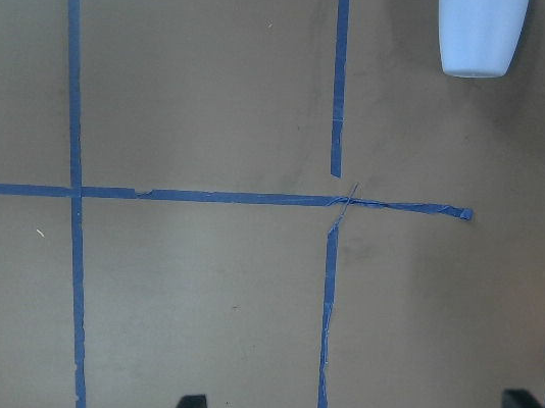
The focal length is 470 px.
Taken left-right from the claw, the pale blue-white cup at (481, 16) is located 5 in right.
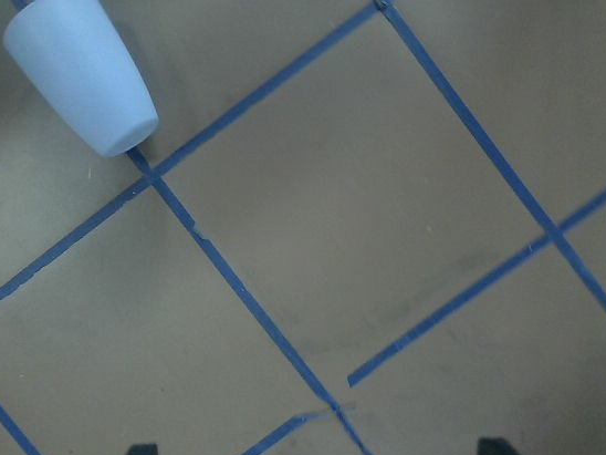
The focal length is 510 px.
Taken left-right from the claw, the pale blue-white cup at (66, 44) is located 6 in left.
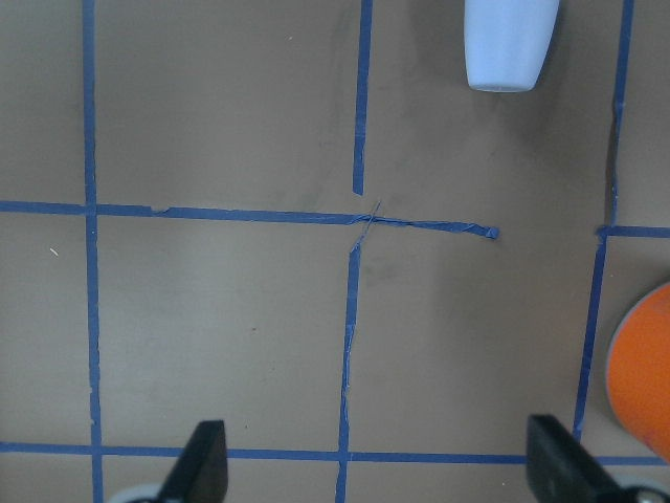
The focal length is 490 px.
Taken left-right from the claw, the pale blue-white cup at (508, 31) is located 5 in right.
